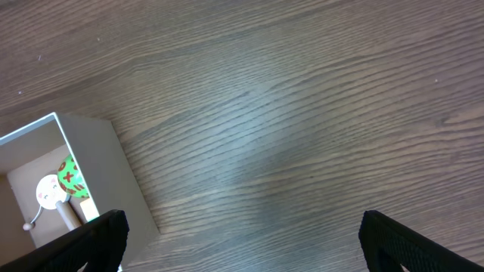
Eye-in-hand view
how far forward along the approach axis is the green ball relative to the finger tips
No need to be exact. about 17 cm
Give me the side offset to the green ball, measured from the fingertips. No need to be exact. 21 cm left
